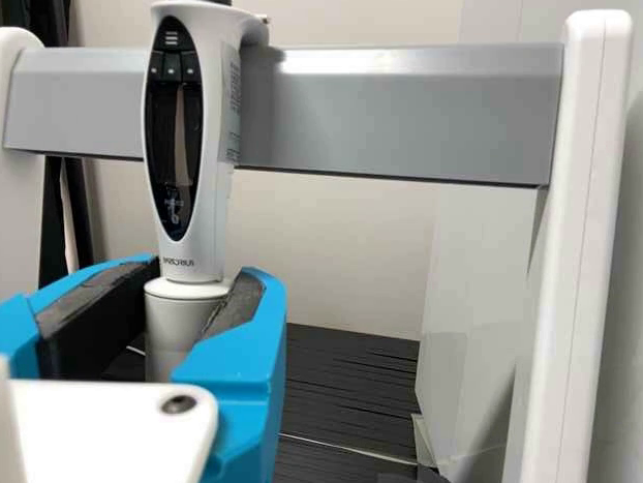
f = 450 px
Point (x=439, y=369) appears at a camera distance of 423 millimetres.
The direct distance between point (x=1, y=58) and point (x=396, y=152) works out to 201 millimetres.
In this image, the depth of point (x=493, y=29) is roughly 328 millimetres.
In this image, the depth of point (x=1, y=58) is roughly 224 millimetres.
Comparing point (x=176, y=237) and point (x=462, y=130), the more distant object is point (x=462, y=130).
Looking through the camera, point (x=588, y=82) is about 149 millimetres away.
The camera depth at point (x=396, y=152) is 171 millimetres.
